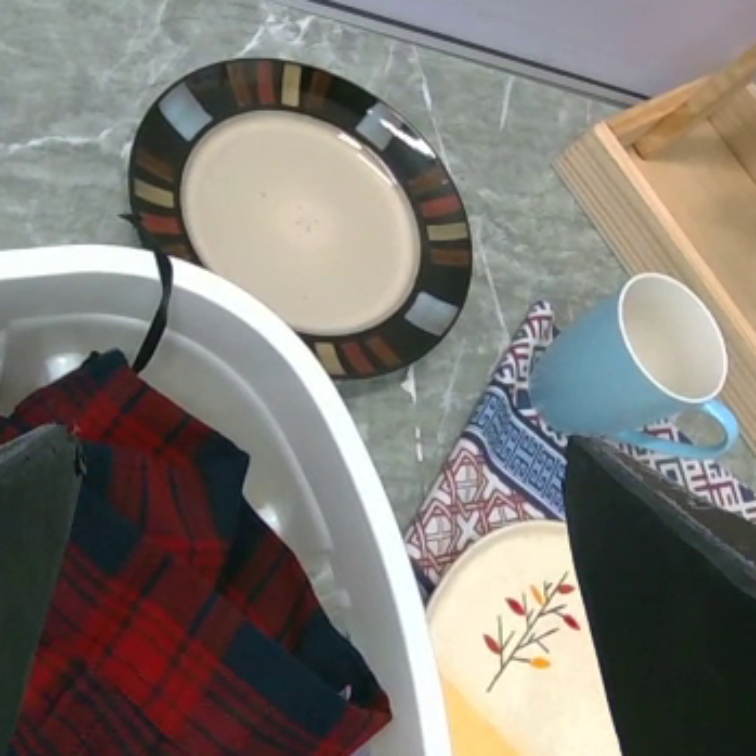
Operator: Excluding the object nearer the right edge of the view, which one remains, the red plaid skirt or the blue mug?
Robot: The red plaid skirt
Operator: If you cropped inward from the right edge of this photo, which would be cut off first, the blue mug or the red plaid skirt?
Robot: The blue mug
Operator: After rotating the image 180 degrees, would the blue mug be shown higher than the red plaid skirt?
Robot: No
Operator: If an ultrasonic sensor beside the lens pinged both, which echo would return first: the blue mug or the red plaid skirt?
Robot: The red plaid skirt
